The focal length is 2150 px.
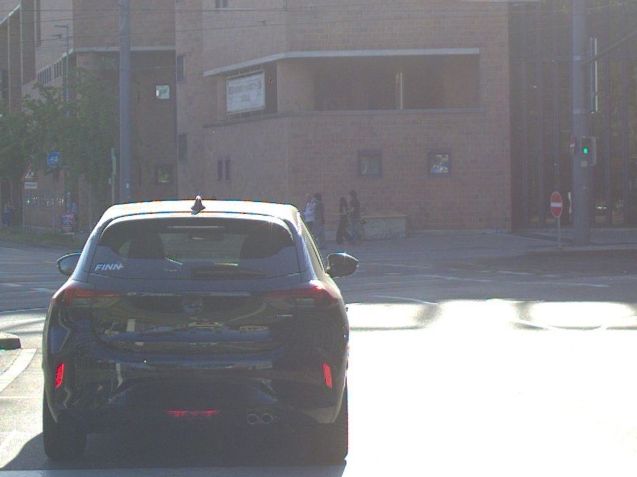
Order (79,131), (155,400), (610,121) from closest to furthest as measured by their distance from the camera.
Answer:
(155,400) → (610,121) → (79,131)

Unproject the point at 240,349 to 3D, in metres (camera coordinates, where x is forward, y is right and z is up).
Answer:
(11.27, -0.41, -0.58)

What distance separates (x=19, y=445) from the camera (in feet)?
41.5

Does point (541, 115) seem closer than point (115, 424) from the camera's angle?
No

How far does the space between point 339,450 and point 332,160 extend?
63.3 m

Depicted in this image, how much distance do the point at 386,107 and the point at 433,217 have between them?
4.12m

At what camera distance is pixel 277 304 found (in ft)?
37.2

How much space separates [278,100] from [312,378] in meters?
67.6

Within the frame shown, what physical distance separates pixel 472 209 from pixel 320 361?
2512 inches

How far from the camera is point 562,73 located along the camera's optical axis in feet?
246

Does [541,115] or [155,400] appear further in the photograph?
[541,115]

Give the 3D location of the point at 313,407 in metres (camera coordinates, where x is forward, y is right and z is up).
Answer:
(11.32, -0.03, -0.88)

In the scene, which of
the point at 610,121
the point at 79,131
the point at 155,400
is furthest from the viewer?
the point at 79,131

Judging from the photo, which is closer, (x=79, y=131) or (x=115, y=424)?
(x=115, y=424)

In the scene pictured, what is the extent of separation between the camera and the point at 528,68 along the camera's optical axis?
74.6 meters

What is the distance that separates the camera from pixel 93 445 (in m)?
11.7

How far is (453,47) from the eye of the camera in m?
74.6

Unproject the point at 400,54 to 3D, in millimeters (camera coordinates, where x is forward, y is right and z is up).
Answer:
(74866, 2839, 6372)

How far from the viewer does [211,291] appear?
11285 millimetres

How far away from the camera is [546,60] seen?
74957 millimetres

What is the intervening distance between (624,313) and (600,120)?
3995 cm

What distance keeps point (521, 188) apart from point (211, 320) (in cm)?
6380

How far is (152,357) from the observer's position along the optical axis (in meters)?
11.2
